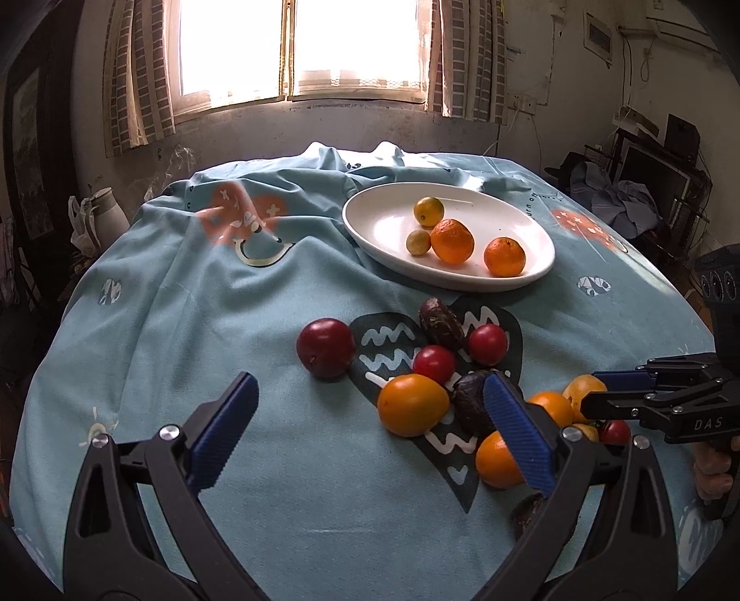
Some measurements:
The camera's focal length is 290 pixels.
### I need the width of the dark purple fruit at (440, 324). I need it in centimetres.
2.5 centimetres

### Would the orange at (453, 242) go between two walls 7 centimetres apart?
yes

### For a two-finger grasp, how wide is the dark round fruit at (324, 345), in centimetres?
3.8 centimetres

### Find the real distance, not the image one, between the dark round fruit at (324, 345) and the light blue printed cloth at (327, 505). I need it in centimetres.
9.9 centimetres

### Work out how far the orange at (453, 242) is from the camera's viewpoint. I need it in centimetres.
26.2 centimetres

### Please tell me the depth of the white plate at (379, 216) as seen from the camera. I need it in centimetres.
36.3 centimetres

